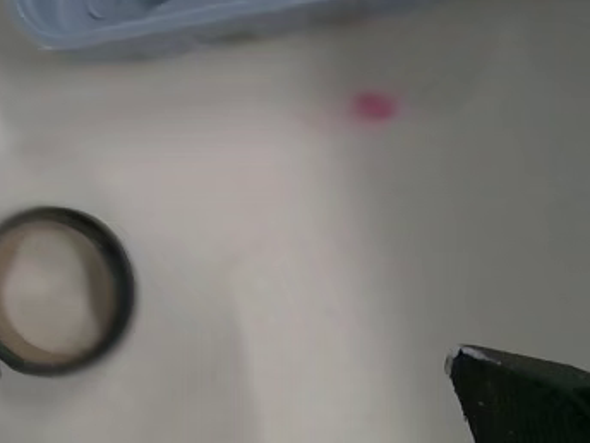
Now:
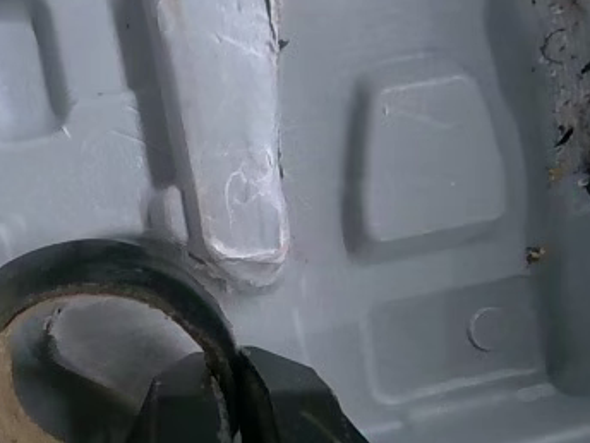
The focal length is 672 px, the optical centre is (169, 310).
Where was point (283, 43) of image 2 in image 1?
out of view
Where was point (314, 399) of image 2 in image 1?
on the gripper
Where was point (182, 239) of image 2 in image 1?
out of view
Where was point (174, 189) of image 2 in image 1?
out of view
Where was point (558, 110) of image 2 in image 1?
out of view
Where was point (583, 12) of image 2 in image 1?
out of view
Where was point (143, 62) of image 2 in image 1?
out of view
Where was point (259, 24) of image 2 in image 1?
out of view
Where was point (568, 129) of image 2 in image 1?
out of view
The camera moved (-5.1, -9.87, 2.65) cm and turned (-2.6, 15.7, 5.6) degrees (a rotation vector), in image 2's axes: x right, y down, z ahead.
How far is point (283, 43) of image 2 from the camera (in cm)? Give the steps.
In image 1: out of view, so can't triangulate
Depth ≈ 10.6 cm
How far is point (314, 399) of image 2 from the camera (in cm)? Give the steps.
In image 1: it moves with the camera, so can't triangulate
Depth ≈ 7.9 cm
